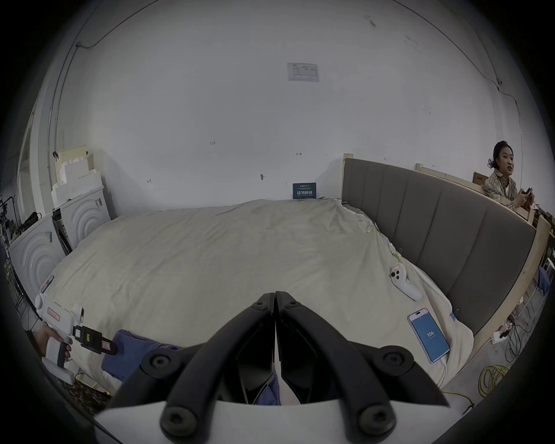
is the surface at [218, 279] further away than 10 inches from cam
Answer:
Yep.
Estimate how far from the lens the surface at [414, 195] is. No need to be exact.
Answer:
~17 inches.
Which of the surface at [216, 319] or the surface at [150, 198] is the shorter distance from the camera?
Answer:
The surface at [216, 319].
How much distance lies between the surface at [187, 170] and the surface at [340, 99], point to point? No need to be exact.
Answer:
~50 inches.
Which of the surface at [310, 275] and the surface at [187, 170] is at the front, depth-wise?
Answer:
The surface at [310, 275].
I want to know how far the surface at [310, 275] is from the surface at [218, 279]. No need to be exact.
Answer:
~11 inches.
